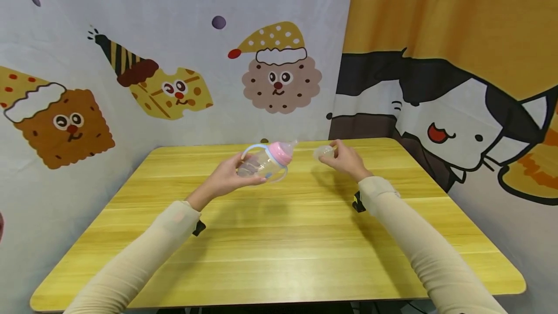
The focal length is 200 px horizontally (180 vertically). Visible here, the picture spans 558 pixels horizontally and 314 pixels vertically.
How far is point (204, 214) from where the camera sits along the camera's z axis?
56.0 cm

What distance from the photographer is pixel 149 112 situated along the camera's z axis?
742 mm

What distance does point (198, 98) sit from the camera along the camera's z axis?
2.335 ft

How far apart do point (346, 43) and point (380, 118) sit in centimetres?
36.2

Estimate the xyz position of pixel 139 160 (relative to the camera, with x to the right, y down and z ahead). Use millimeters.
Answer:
(-516, 11, 762)

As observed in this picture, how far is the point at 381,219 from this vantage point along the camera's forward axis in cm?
42.4

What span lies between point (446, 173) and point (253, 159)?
60.2 cm

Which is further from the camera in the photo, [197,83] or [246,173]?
[197,83]

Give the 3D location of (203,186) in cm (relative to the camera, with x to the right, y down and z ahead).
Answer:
(-15.1, 6.6, 41.7)

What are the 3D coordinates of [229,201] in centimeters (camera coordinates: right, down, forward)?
(-13.9, 14.2, 59.7)

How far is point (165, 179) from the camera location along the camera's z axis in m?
0.687

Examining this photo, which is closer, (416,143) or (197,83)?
(197,83)

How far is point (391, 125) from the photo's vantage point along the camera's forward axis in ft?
2.814

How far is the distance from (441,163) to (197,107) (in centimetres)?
84.5

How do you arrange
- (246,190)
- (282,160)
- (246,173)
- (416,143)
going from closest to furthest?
(282,160)
(246,173)
(246,190)
(416,143)

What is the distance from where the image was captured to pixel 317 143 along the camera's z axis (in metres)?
0.936

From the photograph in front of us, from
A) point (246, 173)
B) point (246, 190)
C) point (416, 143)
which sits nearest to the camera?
point (246, 173)

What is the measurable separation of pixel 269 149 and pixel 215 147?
0.467 meters

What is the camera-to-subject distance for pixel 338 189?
63.0cm

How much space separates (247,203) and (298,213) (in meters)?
0.151

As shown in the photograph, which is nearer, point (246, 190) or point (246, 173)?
point (246, 173)

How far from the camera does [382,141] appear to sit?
845mm

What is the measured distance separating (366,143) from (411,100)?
0.728 ft
